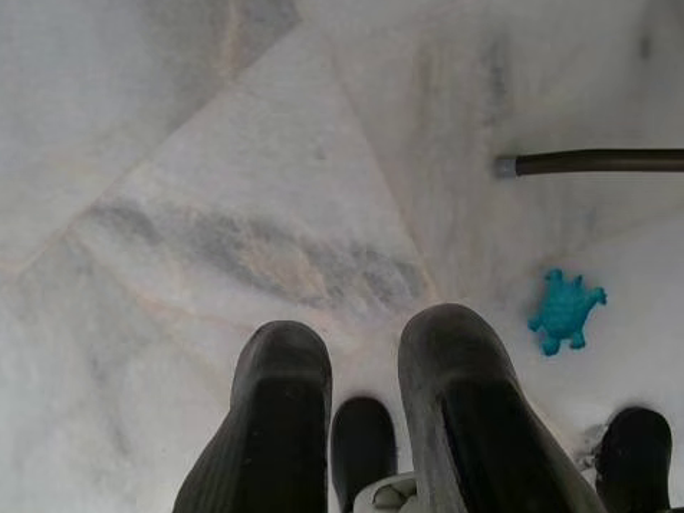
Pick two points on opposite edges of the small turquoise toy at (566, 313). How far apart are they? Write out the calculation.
Physical size ≈ 9.2 cm
Opposite edges: (552, 354), (580, 276)
Size in the image = √((580 - 552)² + (354 - 276)²) = 83 px
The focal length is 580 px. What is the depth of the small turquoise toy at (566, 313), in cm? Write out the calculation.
Depth = focal length · physical size / size in the image = 580 · 9.2 / 83 = 64.3 cm
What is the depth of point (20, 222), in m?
0.67
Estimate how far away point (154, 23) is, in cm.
67.2
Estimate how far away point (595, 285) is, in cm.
65.5
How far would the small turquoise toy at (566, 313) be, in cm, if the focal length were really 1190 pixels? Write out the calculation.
Depth = focal length · physical size / size in the image = 1190 · 9.2 / 83 = 131.9 cm
